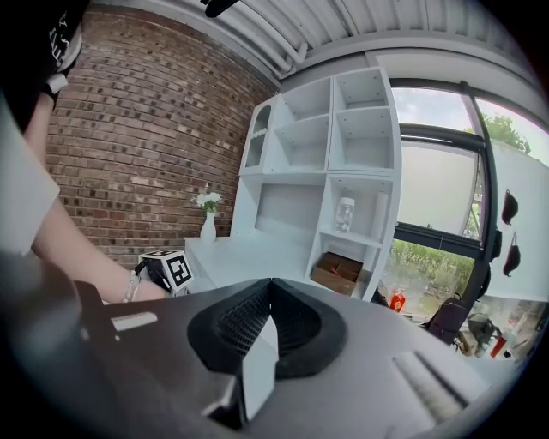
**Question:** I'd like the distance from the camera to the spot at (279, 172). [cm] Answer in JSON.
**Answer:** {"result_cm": 71.0}

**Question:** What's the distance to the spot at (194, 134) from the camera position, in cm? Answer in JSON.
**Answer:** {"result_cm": 75.0}

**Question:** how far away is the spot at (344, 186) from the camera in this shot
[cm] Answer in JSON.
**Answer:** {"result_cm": 59.7}

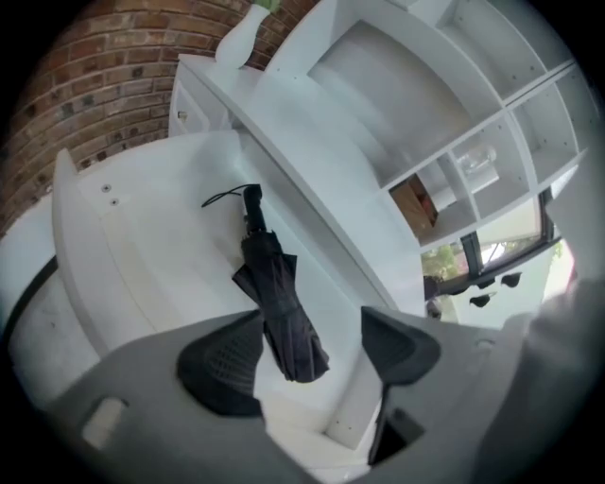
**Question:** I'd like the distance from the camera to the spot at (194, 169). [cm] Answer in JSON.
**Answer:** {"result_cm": 19.6}

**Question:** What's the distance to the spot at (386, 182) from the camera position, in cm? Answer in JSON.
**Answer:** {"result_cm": 45.9}

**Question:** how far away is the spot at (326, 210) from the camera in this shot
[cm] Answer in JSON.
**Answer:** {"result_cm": 19.4}

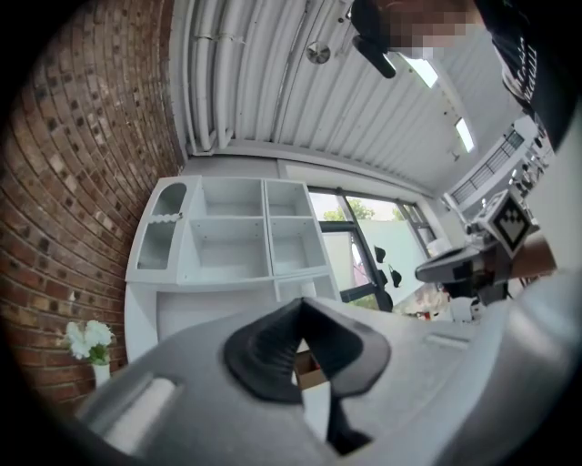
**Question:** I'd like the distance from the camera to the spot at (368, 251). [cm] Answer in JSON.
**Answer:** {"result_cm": 149.3}

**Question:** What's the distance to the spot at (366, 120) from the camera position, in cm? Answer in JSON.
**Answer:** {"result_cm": 137.0}

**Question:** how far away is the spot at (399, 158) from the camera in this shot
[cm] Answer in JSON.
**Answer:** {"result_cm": 196.1}

